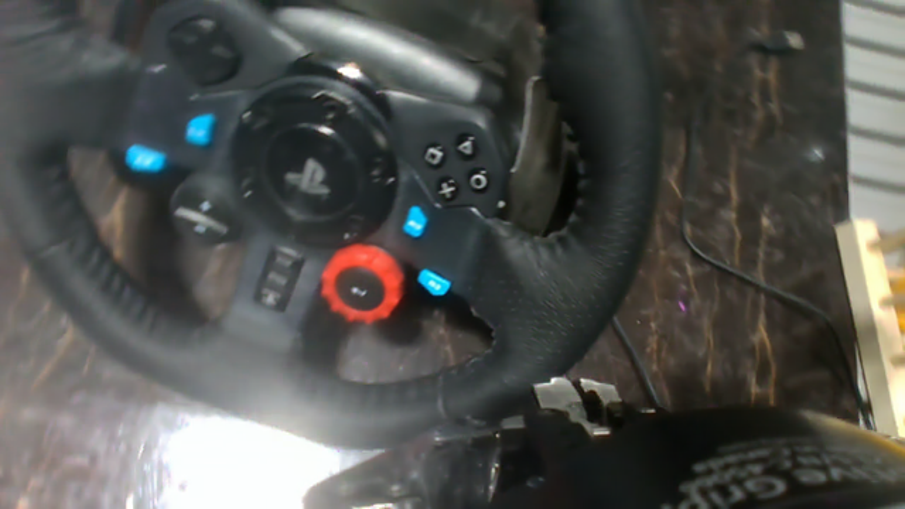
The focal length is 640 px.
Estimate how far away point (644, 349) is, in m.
0.435
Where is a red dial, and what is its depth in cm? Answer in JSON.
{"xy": [362, 277], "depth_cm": 27.5}
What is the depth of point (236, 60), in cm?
25.0
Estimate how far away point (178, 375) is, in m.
0.300
